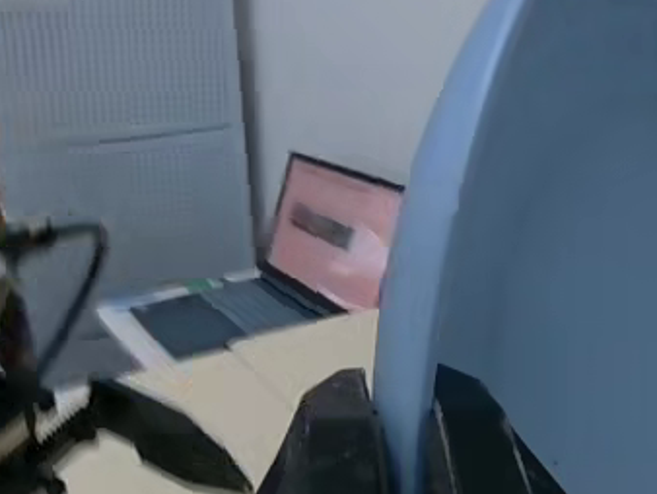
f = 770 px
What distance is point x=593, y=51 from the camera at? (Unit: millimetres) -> 130 millimetres
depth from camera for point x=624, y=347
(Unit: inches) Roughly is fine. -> 6 inches
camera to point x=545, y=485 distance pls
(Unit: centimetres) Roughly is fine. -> 7 centimetres
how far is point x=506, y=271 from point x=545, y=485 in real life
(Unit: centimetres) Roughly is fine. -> 6 centimetres
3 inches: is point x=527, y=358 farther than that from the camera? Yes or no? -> yes
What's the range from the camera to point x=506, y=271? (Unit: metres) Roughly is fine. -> 0.12 metres
